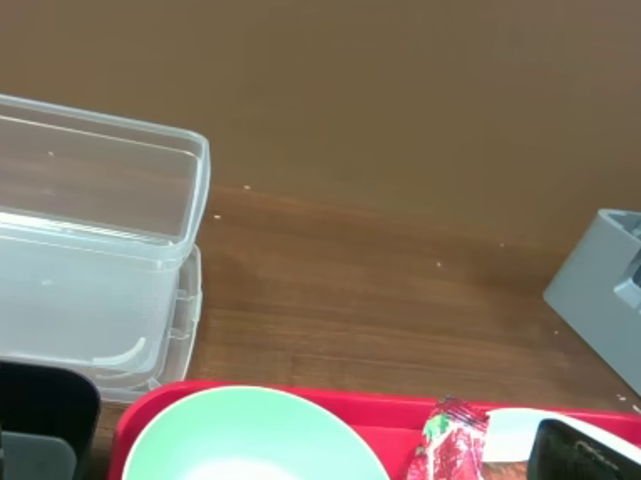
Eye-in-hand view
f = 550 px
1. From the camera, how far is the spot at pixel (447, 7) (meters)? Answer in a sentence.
Relative to the camera, the spot at pixel (447, 7) sits at a depth of 0.555 meters.
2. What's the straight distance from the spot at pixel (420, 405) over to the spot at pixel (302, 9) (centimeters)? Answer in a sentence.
As the crow flies, the spot at pixel (420, 405) to the spot at pixel (302, 9) is 38.7 centimeters.
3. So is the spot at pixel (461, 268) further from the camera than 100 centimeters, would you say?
No
